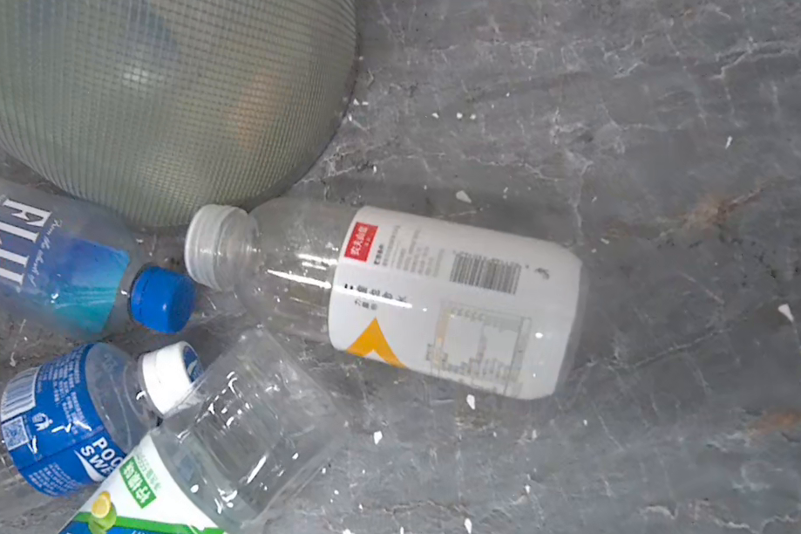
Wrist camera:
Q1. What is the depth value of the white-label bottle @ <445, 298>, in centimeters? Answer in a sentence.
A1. In this image, the depth of the white-label bottle @ <445, 298> is roughly 24.5 cm.

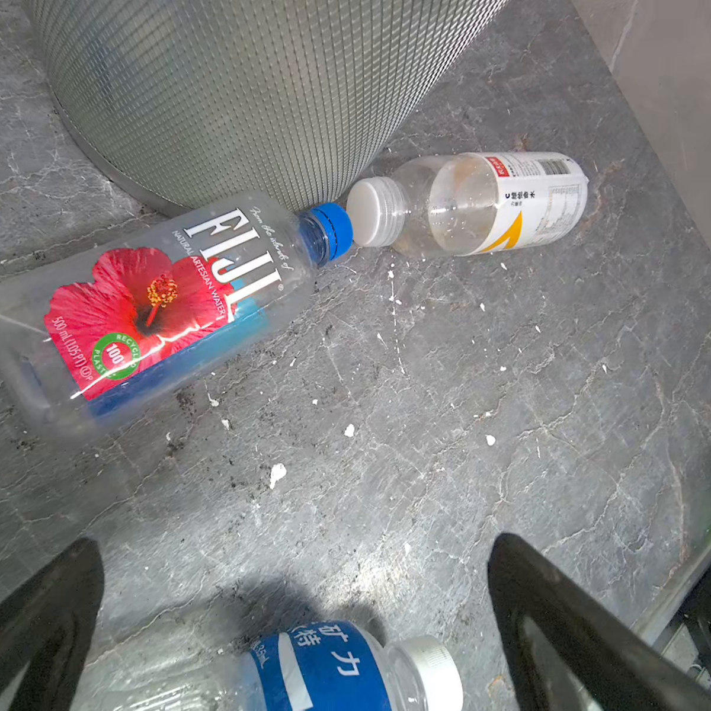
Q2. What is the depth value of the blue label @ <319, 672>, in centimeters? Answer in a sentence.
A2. In this image, the depth of the blue label @ <319, 672> is roughly 15.3 cm.

